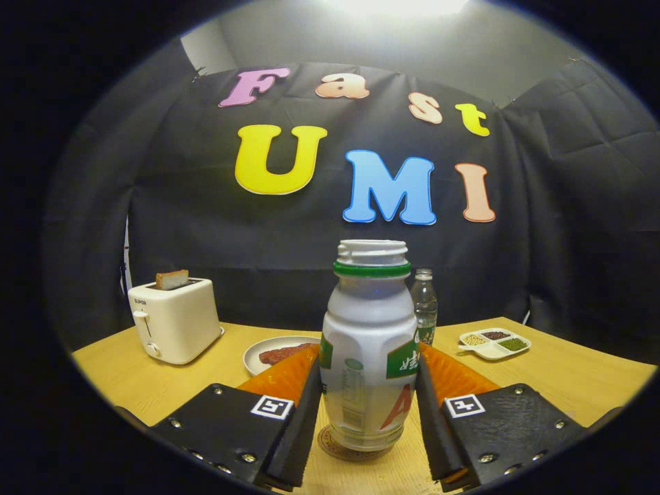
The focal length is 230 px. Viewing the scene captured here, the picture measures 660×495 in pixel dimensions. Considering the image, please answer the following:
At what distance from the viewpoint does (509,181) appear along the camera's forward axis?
786mm

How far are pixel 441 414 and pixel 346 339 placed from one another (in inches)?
2.26

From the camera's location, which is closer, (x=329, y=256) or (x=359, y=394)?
(x=359, y=394)

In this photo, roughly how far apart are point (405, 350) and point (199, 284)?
0.473 m

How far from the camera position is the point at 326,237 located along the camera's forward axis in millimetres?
715

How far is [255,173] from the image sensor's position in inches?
27.51

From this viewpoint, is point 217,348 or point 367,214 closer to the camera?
point 217,348

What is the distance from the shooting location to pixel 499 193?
794mm

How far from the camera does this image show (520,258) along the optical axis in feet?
2.504

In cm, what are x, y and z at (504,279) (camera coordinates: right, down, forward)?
(75.8, 15.8, 76.4)

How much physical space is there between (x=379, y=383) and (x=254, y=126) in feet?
2.995

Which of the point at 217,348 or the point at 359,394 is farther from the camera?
the point at 217,348

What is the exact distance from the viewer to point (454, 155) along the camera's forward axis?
78.6 cm

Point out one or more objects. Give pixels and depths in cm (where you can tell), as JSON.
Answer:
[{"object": "toaster", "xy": [174, 320]}, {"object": "bottle", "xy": [368, 357], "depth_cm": 8.9}, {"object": "round coaster", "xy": [328, 443]}, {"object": "wooden counter", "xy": [133, 378]}, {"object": "sectioned dish", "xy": [496, 342], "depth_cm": 37.1}, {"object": "plate", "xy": [253, 359], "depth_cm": 37.9}]

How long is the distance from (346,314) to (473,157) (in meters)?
1.064

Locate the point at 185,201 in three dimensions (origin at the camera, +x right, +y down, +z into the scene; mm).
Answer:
(-517, -187, 662)

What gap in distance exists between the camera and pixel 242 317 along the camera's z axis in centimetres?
67.4

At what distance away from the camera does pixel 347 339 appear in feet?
0.309
